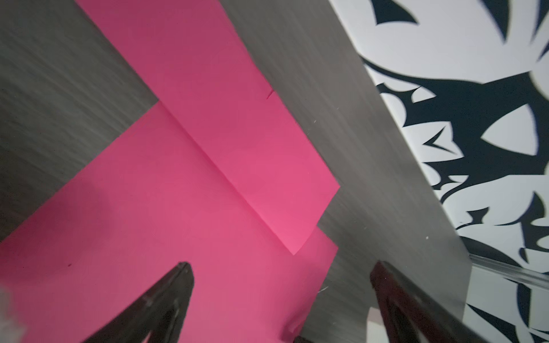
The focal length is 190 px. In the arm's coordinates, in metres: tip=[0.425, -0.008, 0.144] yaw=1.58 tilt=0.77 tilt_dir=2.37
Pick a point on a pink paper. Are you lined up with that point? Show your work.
Pink paper: at (176, 38)
Going straight down, the gripper lands at: (212, 223)
Error right in the image ≈ -0.036 m
Error up in the image ≈ 0.166 m
Image right, in the arm's axes = (cos(yaw), sin(yaw)) = (cos(1.58), sin(1.58)) = (-0.009, 1.000)
Image up, in the arm's axes = (-sin(yaw), cos(yaw)) = (-1.000, -0.009)
Move = error right * image right + error up * image up = -0.036 * (-0.009, 1.000) + 0.166 * (-1.000, -0.009) = (-0.166, -0.037) m
New position = tip + move = (0.425, -0.008) + (-0.166, -0.037) = (0.259, -0.045) m
Length of the move = sqrt((-0.166)^2 + (-0.037)^2) = 0.170 m
Lined up (within 0.02 m)? 0.170 >= 0.02, so no
